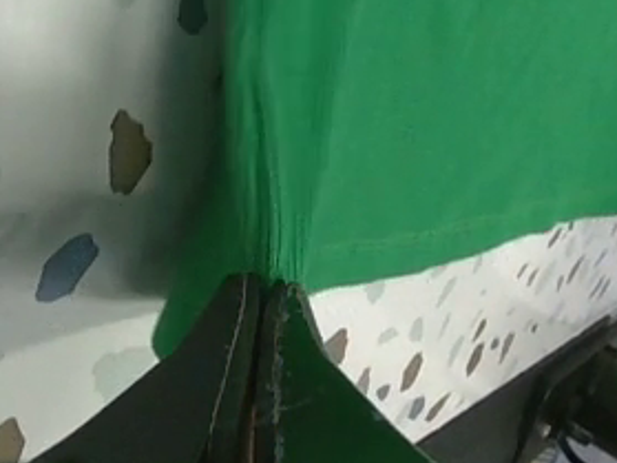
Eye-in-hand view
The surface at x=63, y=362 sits 18.6 centimeters from the camera.
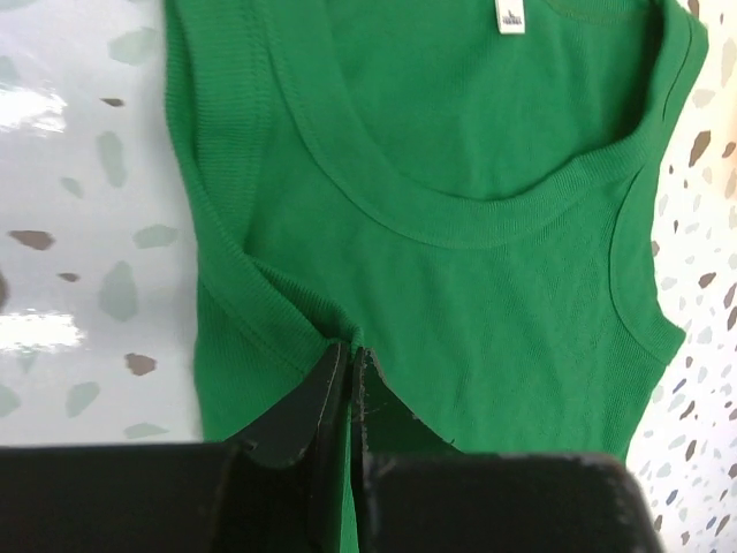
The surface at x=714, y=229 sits 30.8 centimeters from the camera.
